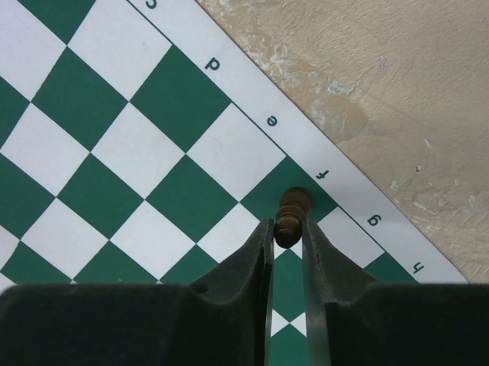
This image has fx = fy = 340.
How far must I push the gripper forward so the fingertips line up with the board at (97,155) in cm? 4.2 cm
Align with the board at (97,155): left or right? left
